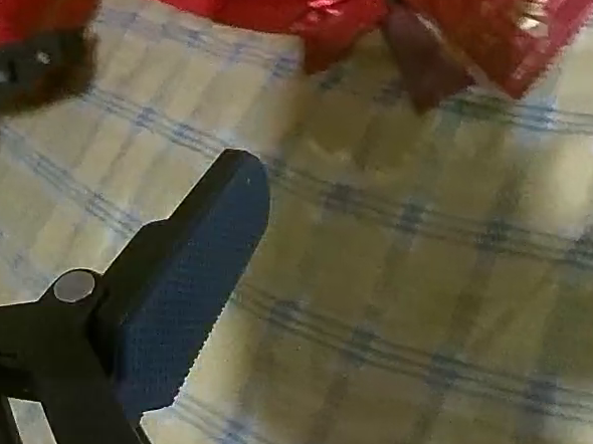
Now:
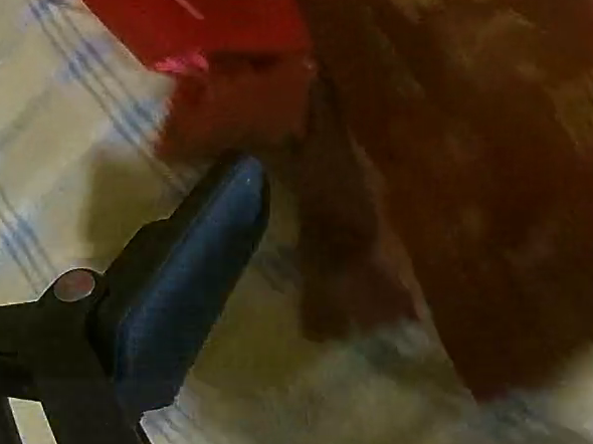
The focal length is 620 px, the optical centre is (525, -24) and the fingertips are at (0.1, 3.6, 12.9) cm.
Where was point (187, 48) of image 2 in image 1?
[304, 13]
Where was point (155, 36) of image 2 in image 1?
[282, 15]
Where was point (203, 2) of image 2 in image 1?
out of view
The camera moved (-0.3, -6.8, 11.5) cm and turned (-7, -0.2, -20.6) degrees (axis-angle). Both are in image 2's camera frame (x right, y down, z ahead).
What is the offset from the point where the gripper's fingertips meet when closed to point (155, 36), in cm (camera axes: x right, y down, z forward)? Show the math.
Match in image 1: (282, 15)
Lens distortion: too large to triangulate
Depth ≈ 14.0 cm
Right of the camera ≈ -9.6 cm
Down from the camera ≈ 1.6 cm
Offset = (right, down, depth) - fingertips = (-9.6, 1.6, 14.0) - (0.1, 3.6, 12.9) = (-9.7, -2.0, 1.1) cm
Between the fingers? no
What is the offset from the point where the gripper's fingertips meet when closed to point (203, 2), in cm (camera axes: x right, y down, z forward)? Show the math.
Match in image 1: out of view, so can't triangulate
Depth ≈ 14.6 cm
Right of the camera ≈ -8.4 cm
Down from the camera ≈ 0.7 cm
Offset = (right, down, depth) - fingertips = (-8.4, 0.7, 14.6) - (0.1, 3.6, 12.9) = (-8.5, -2.9, 1.7) cm
Between the fingers? no
